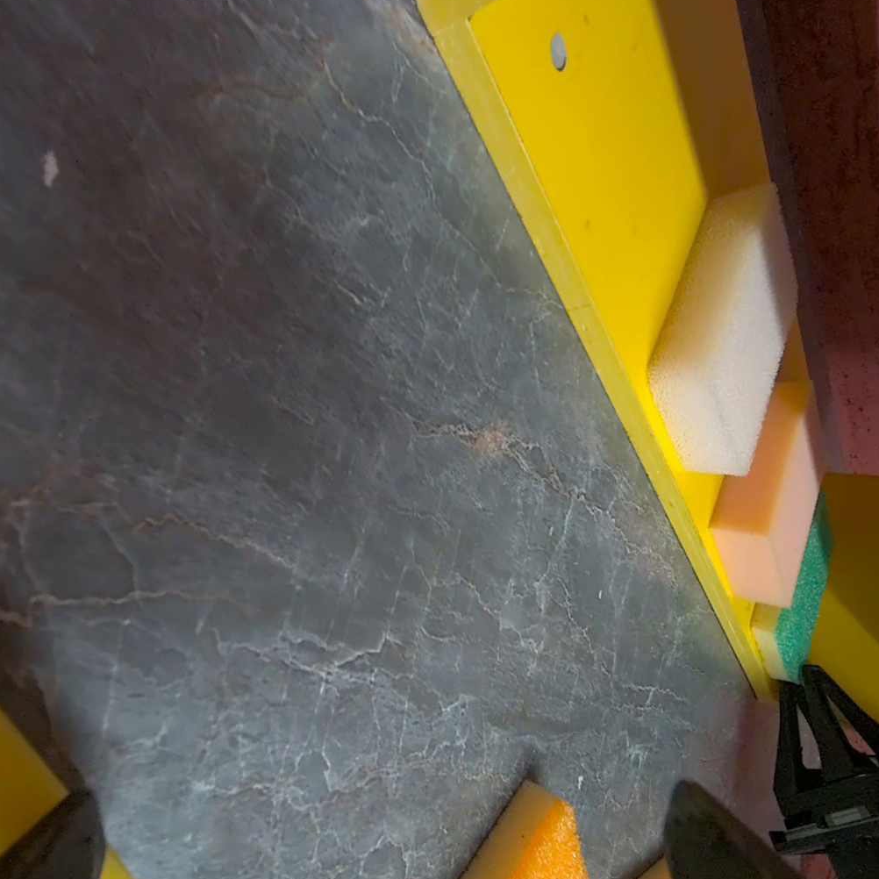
Q: If I flick the green sponge located at (779, 625) sideways toward whichever left-or-right border of the image is farthest, does it go right or left?
A. left B. right
A: A
Q: To move the green sponge located at (779, 625) closer to the middle of the picture, which way would it have to go, right or left?
A. right B. left
A: B
